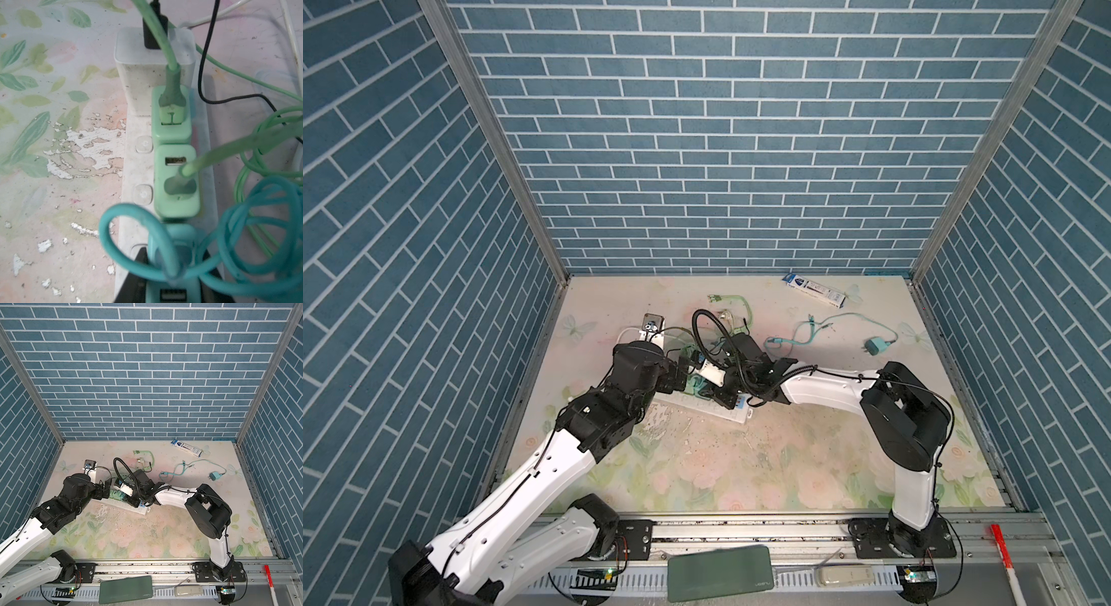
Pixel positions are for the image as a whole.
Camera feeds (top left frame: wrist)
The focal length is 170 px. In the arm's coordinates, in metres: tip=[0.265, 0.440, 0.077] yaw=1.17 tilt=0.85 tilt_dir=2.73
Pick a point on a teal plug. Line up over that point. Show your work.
Teal plug: pixel (188, 288)
Spot straight below the gripper: (169, 256)
Error right in the picture ~ 0.008 m
Error up in the picture ~ -0.009 m
Picture right, in the arm's axes = (cos(yaw), sin(yaw)) = (cos(1.17), sin(1.17)) = (0.390, 0.921)
Picture up, in the arm's axes = (-sin(yaw), cos(yaw)) = (-0.921, 0.390)
Move = error right * picture right + error up * picture up = 0.008 * (0.390, 0.921) + (-0.009) * (-0.921, 0.390) = (0.011, 0.004) m
Goal = tip + move = (0.265, 0.440) + (0.011, 0.004) = (0.276, 0.444) m
Length of the move = sqrt(0.011**2 + 0.004**2) = 0.012 m
Lined up before the move (within 0.02 m)? 0.012 < 0.02, so yes
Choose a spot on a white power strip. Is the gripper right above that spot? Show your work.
White power strip: pixel (131, 146)
Spot straight below the gripper: (169, 256)
Error right in the picture ~ -0.030 m
Error up in the picture ~ 0.074 m
Picture right, in the arm's axes = (cos(yaw), sin(yaw)) = (cos(1.17), sin(1.17)) = (0.390, 0.921)
Picture up, in the arm's axes = (-sin(yaw), cos(yaw)) = (-0.921, 0.390)
Move = error right * picture right + error up * picture up = -0.030 * (0.390, 0.921) + 0.074 * (-0.921, 0.390) = (-0.080, 0.001) m
Goal = tip + move = (0.265, 0.440) + (-0.080, 0.001) = (0.185, 0.441) m
Length of the move = sqrt((-0.080)**2 + 0.001**2) = 0.080 m
Lined up (within 0.02 m)? 0.080 >= 0.02, so no
